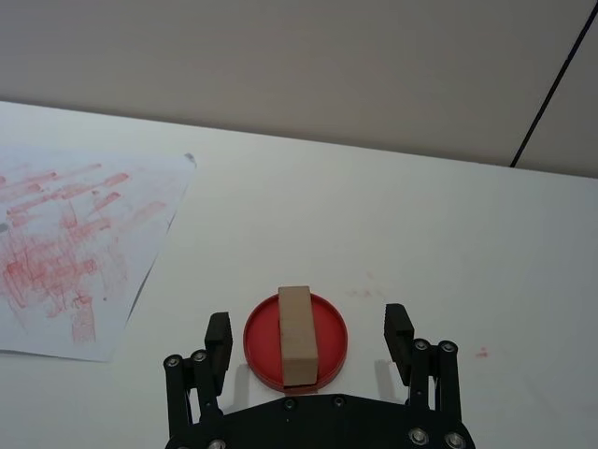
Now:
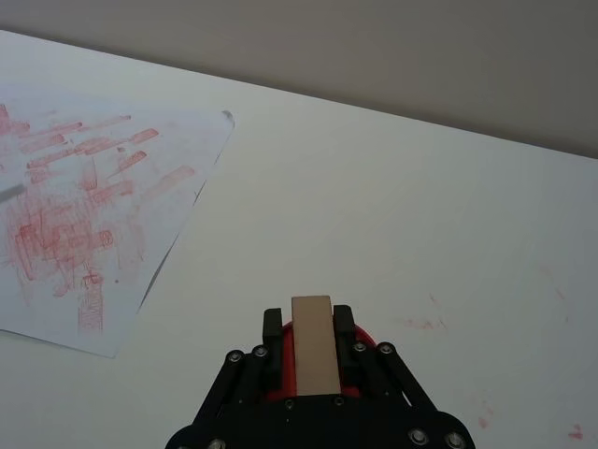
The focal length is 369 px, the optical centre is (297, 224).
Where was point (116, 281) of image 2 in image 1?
[104, 299]
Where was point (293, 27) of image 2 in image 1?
[239, 83]
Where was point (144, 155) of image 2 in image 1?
[117, 195]
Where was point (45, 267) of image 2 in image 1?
[35, 295]
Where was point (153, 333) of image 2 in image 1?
[143, 337]
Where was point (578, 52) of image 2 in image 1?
[455, 91]
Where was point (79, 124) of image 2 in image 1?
[54, 174]
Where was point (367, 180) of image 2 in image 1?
[312, 199]
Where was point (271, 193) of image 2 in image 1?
[233, 216]
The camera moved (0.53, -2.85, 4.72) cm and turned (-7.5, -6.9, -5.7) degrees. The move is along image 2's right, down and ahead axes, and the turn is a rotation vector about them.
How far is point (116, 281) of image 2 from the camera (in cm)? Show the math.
Same point in image 1: (104, 299)
Lens distortion: small
Corrected for the turn = (104, 299) rotated by (7.5, 6.9, 5.7) degrees = (156, 231)
Parallax in y = 231 − 281 = -50 px
Pixels from centre = 231 − 224 = 7 px
Depth = (focal length × move down − pixels from centre × move ahead) ÷ parallax = (369 × (-2.85) − 7 × 4.72) ÷ (-50) = (-1051.65 − 33.04) ÷ (-50) = -1084.69 ÷ (-50) = 21.7 cm
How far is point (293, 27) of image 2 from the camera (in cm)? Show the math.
Same point in image 1: (239, 83)
Lens distortion: small
Corrected for the turn = (239, 83) rotated by (7.5, 6.9, 5.7) degrees = (299, 23)
Parallax in x = 299 − 293 = 6 px, too small to triangulate
Estimated depth ≈ 29.6 cm
